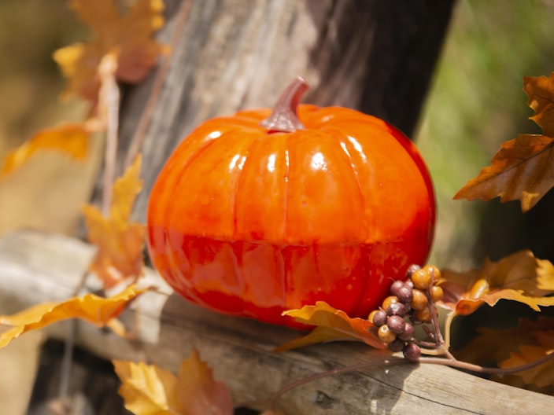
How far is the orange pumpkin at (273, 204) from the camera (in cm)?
125.2
